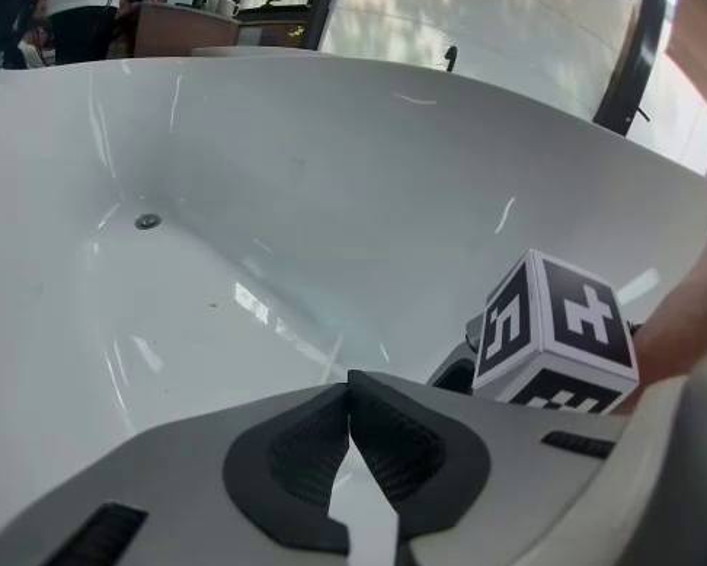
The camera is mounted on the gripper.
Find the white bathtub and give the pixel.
column 316, row 191
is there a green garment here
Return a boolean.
False
